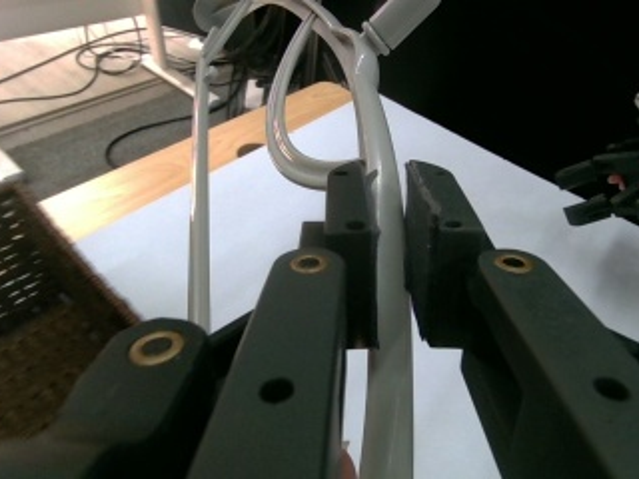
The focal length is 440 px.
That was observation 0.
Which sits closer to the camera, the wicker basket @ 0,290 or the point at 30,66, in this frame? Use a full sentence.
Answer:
Of the wicker basket @ 0,290 and the point at 30,66, the camera is closer to the wicker basket @ 0,290.
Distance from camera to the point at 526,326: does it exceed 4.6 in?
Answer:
No
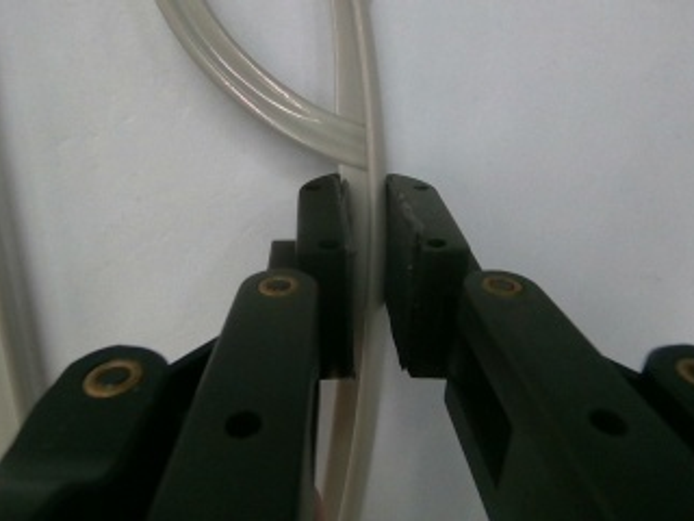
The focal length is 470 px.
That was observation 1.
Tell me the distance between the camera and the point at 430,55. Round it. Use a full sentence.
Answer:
The point at 430,55 is at a depth of 4 in.
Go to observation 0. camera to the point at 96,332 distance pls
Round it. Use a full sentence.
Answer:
The point at 96,332 has a depth from the camera of 15 in.
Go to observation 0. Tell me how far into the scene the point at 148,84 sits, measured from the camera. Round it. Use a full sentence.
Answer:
The camera is separated from the point at 148,84 by 77 in.
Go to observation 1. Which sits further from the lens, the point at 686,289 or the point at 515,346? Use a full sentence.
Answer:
For the point at 515,346 versus the point at 686,289, the deeper object is the point at 686,289.
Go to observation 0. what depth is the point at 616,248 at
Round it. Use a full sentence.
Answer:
The distance between the lens and the point at 616,248 is 20 in.
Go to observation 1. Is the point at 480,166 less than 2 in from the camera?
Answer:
No
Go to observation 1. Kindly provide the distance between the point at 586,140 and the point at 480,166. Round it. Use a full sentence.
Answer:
Going straight from the point at 586,140 to the point at 480,166 covers 1 in.
